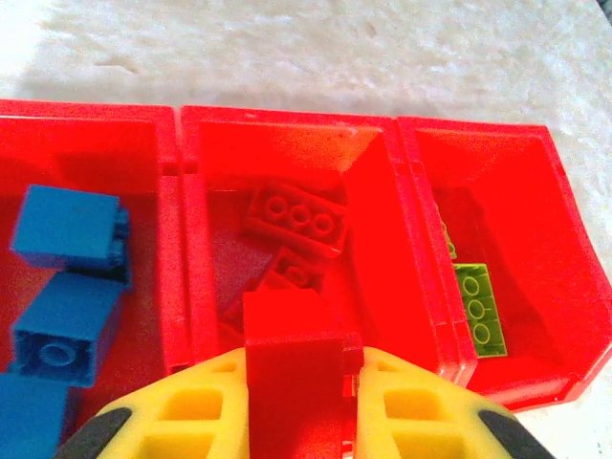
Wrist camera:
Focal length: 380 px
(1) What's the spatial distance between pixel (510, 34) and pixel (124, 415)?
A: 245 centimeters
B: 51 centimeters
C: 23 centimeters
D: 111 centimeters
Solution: B
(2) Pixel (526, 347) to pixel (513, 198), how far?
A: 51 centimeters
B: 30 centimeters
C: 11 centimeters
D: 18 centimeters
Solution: C
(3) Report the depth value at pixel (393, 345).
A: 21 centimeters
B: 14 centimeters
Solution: A
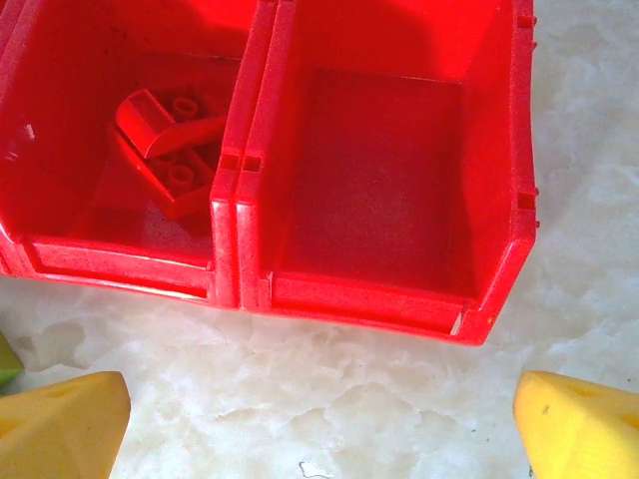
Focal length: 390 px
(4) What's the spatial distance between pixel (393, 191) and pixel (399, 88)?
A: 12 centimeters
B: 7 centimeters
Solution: B
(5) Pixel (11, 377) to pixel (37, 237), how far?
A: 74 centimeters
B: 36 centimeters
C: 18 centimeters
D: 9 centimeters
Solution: D
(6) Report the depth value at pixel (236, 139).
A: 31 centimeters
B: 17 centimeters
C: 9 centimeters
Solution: B
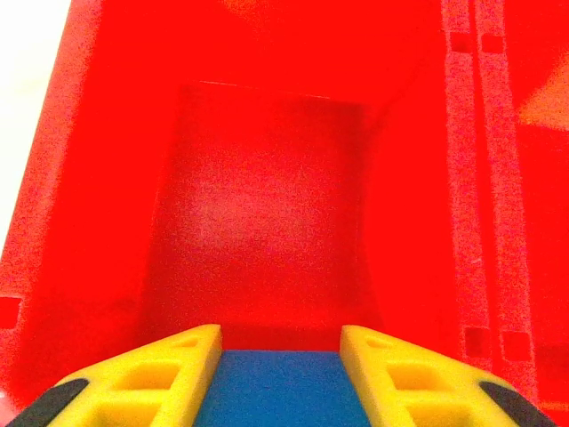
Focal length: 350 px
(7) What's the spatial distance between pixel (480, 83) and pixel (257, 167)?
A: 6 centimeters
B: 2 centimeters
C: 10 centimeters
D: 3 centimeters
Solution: C
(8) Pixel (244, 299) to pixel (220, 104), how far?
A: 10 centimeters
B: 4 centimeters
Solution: A
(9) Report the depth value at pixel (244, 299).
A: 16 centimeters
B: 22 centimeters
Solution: A
